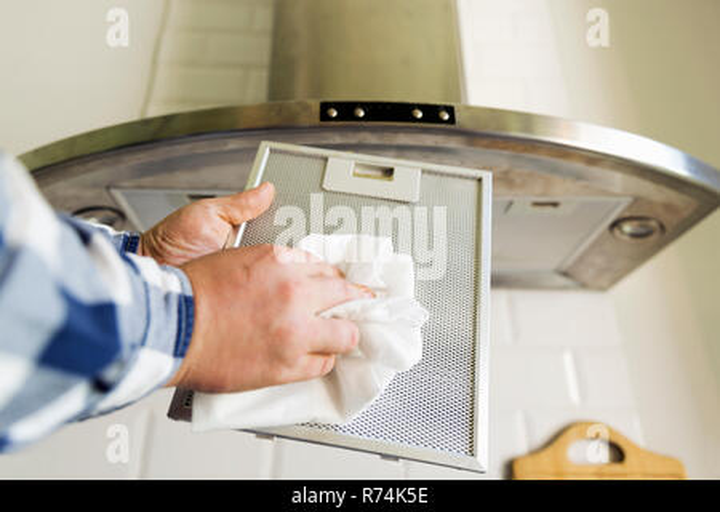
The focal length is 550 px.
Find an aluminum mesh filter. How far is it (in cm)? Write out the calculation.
Pixel: (447, 301)
Opposite edges: (322, 157), (469, 455)
Span in pixels = √((469 - 322)² + (455 - 157)²) = 332 px
Physical span ≈ 33.7 cm
Depth = focal length · physical span / span in pixels = 550 · 33.7 / 332 = 55.8 cm
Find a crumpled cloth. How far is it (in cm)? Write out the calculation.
Pixel: (351, 368)
Opposite edges: (204, 431), (412, 260)
Span in pixels = √((412 - 204)² + (431 - 260)²) = 269 px
Physical span ≈ 24.7 cm
Depth = focal length · physical span / span in pixels = 550 · 24.7 / 269 = 50.5 cm
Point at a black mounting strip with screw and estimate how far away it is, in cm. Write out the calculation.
Pixel: (386, 112)
Opposite edges: (320, 109), (453, 114)
Span in pixels = √((453 - 320)² + (114 - 109)²) = 133 px
Physical span ≈ 16.8 cm
Depth = focal length · physical span / span in pixels = 550 · 16.8 / 133 = 69.5 cm
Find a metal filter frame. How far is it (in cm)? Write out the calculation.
Pixel: (477, 348)
Opposite edges: (368, 156), (420, 460)
Span in pixels = √((420 - 368)² + (460 - 156)²) = 308 px
Physical span ≈ 29.2 cm
Depth = focal length · physical span / span in pixels = 550 · 29.2 / 308 = 52.1 cm
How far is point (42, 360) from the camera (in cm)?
35.4
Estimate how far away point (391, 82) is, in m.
0.90
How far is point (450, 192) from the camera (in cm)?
63.9
